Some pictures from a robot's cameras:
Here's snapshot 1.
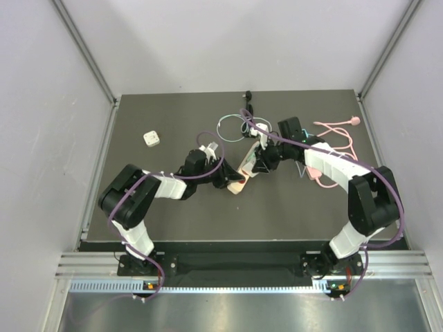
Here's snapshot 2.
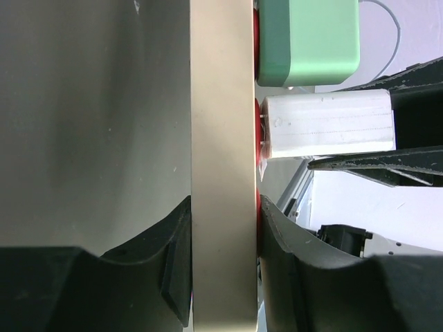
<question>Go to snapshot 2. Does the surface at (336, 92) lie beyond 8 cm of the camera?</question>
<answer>yes</answer>
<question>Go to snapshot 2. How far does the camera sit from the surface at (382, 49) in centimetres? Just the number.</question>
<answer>56.7</answer>
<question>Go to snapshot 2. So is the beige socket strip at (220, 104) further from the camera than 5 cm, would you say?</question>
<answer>yes</answer>
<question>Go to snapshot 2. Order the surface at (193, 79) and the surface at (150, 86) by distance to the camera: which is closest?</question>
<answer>surface at (193, 79)</answer>
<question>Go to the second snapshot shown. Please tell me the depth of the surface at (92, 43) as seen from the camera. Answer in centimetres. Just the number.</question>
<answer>12.9</answer>
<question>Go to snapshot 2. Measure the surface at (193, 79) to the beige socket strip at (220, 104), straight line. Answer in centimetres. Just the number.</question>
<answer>1.5</answer>
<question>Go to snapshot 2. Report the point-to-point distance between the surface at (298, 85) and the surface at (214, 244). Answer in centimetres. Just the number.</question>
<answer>8.2</answer>
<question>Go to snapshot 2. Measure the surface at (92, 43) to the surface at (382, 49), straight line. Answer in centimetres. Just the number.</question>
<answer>62.1</answer>
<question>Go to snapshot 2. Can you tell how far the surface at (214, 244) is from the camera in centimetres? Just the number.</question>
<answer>11.4</answer>
